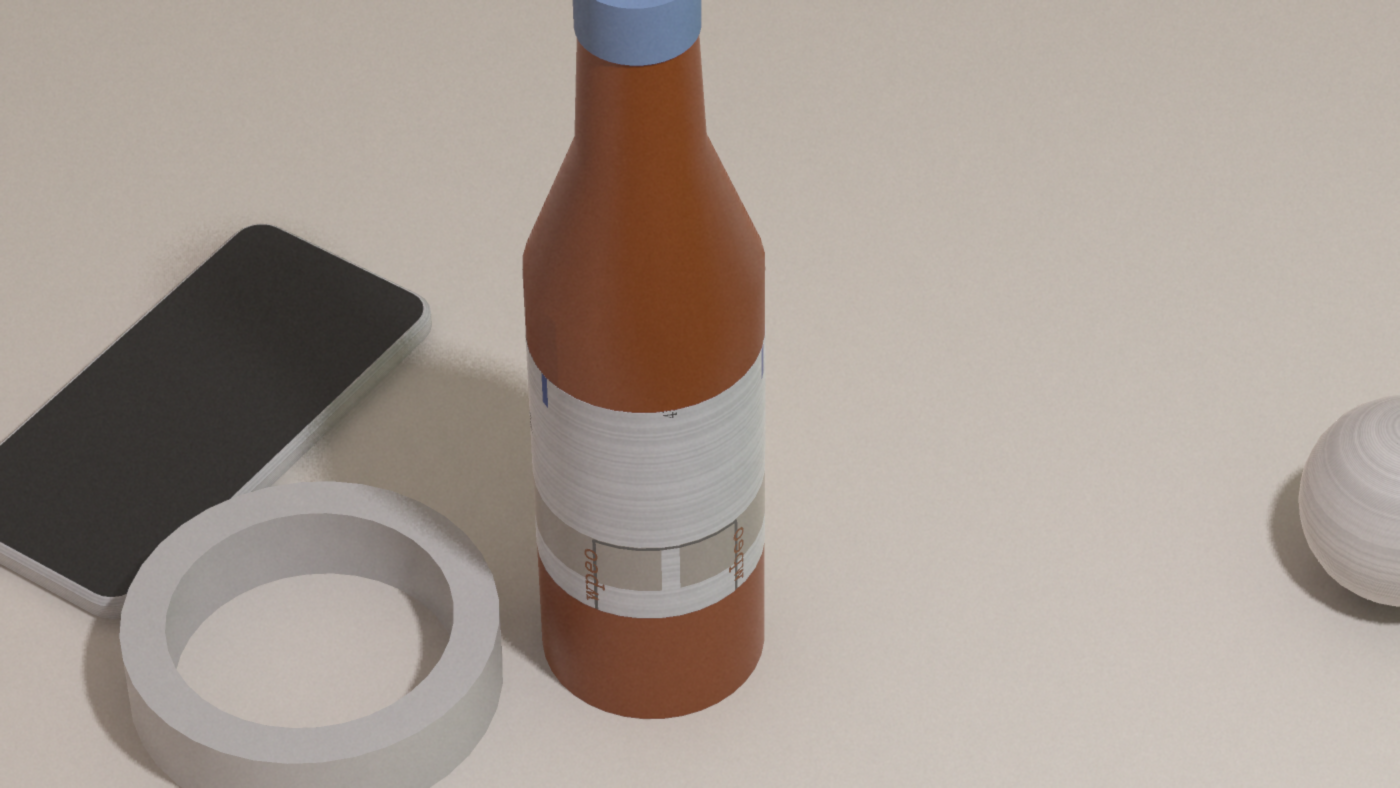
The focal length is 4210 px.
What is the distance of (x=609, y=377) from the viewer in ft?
3.364

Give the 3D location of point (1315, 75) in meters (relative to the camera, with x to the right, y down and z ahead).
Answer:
(0.189, -0.098, 1.295)

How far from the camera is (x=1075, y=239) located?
1.244 m

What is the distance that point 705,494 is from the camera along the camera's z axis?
1.058 meters

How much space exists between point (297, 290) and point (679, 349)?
0.230m

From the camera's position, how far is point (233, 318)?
1.211m

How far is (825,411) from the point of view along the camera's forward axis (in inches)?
47.02

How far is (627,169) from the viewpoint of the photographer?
39.18 inches

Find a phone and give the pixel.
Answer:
(196, 408)

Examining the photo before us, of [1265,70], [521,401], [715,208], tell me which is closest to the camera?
[715,208]

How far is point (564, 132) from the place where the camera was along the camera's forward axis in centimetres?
128.0

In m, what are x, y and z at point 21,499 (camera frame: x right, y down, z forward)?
(-0.187, 0.029, 1.161)

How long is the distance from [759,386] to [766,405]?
0.465ft

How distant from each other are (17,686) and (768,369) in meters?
0.234

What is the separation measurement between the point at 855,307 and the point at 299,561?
0.612ft

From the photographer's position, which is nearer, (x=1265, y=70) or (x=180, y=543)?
(x=180, y=543)

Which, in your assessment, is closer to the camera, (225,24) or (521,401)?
(521,401)

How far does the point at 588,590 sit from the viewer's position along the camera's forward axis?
3.558ft

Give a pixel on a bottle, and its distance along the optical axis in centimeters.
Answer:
(646, 382), 102.5 centimeters
